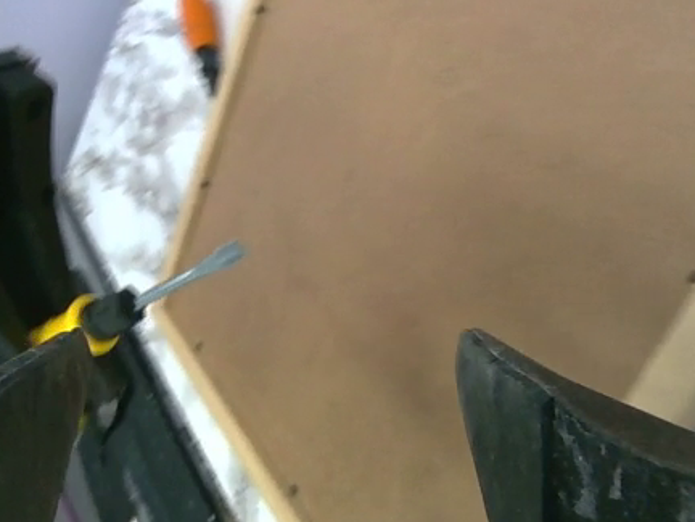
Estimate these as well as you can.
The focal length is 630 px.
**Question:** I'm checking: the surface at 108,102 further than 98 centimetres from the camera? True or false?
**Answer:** False.

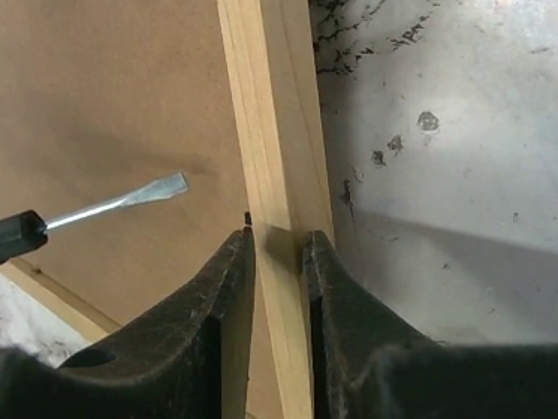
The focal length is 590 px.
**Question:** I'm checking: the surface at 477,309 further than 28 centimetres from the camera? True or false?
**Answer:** False.

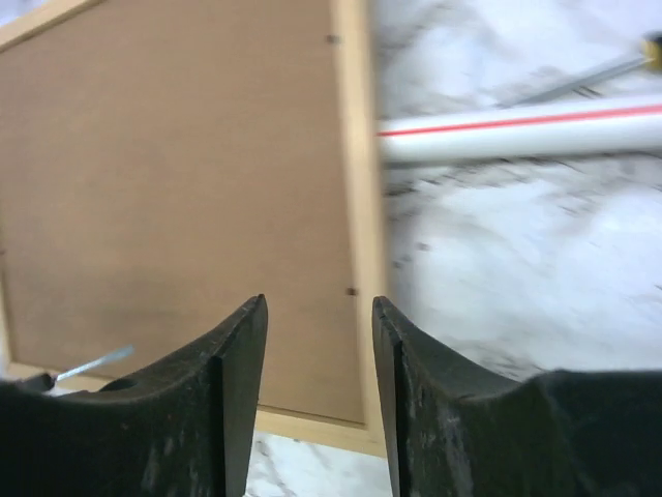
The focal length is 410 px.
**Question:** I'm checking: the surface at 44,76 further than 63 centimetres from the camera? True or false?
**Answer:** False.

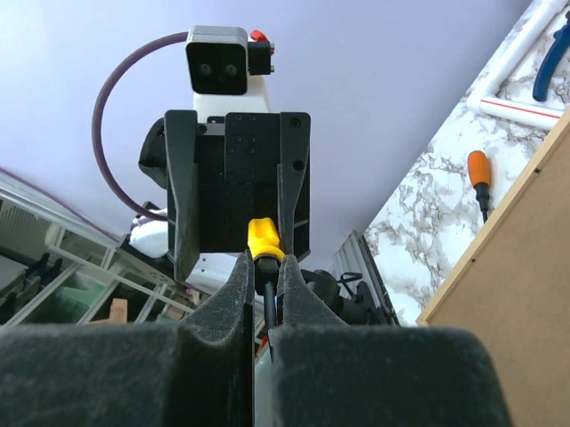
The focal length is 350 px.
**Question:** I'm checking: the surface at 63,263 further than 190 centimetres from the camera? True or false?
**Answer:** True.

